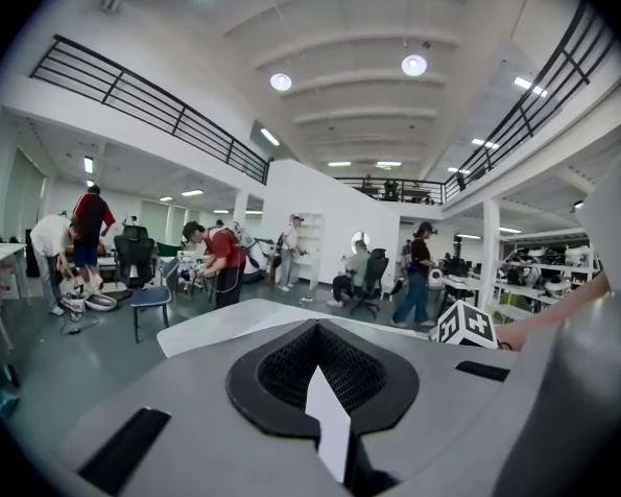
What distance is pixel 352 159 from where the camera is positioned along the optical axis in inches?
265.83

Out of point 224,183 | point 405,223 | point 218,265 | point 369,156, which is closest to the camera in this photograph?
point 218,265

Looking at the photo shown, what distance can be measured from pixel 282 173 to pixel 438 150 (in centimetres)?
517.0

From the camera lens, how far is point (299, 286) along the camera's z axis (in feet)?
11.688

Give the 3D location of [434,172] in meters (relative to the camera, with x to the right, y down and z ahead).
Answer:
(5.750, -3.472, 5.714)

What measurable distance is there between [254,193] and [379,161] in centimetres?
597.1

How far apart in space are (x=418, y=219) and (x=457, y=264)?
203.2 cm

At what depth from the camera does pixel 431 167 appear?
459.5 centimetres

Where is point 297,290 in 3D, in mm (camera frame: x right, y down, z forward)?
(-266, 903, 3302)

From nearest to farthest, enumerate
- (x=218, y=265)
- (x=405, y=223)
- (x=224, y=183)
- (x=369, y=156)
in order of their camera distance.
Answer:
(x=218, y=265), (x=224, y=183), (x=405, y=223), (x=369, y=156)

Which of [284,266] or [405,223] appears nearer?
[284,266]

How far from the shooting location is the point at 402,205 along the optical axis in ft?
13.660

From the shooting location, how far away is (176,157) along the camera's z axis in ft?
6.923

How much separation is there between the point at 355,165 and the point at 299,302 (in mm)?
7003

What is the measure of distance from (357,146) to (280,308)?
715.2 centimetres

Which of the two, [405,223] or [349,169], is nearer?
[405,223]

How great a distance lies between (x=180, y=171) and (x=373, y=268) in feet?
13.829

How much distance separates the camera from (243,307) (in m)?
0.776

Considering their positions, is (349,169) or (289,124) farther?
(349,169)

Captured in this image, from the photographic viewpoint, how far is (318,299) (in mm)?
2936

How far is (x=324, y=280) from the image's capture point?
3843mm

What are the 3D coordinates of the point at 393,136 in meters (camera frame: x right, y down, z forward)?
(3.154, -4.233, 4.752)

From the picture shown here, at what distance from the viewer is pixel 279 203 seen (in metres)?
4.176
